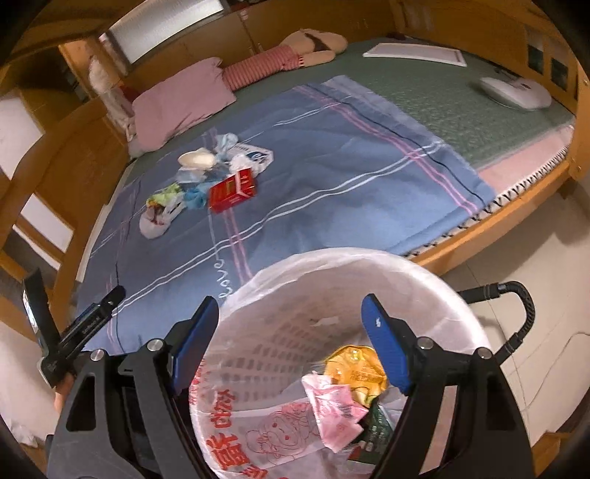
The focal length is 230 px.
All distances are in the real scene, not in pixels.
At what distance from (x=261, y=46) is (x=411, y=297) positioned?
5.153 ft

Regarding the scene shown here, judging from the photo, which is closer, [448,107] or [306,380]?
[306,380]

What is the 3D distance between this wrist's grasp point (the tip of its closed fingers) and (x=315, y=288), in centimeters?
11.1

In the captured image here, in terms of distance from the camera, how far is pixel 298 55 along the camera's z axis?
859 millimetres

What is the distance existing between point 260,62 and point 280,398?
50.56 inches

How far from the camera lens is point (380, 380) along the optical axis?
25.1cm

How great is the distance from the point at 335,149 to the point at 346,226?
0.18 meters

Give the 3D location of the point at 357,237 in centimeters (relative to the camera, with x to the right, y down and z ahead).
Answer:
(8.5, -0.2, 28.9)

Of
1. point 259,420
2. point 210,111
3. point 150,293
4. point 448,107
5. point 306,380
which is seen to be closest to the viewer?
point 259,420

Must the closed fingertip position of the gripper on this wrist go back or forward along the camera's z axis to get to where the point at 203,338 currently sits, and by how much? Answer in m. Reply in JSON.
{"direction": "back", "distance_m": 0.042}

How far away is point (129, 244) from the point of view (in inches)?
18.73

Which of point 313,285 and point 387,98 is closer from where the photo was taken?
point 313,285

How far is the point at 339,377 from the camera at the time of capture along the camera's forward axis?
0.877ft

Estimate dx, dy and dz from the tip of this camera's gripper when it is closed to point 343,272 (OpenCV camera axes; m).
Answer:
(0.046, -0.006, 0.077)

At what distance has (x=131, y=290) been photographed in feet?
1.24

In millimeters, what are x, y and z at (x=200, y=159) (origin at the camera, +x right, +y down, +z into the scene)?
(-203, -177, 451)

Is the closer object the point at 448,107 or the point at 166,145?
the point at 448,107

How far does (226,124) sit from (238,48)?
882 millimetres

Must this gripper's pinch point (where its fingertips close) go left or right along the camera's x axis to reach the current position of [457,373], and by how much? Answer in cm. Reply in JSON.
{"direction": "right", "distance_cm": 5.7}

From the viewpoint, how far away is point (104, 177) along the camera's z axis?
0.73 m

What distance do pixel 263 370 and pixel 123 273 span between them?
1.292 feet

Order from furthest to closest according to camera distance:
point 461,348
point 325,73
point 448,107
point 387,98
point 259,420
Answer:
1. point 325,73
2. point 387,98
3. point 448,107
4. point 259,420
5. point 461,348

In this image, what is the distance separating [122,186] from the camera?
2.700ft

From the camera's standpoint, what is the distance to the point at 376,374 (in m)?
0.26

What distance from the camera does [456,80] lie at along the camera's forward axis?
466 mm

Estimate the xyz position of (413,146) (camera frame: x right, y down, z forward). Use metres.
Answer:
(0.218, -0.168, 0.342)

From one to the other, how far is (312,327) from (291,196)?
0.21 meters
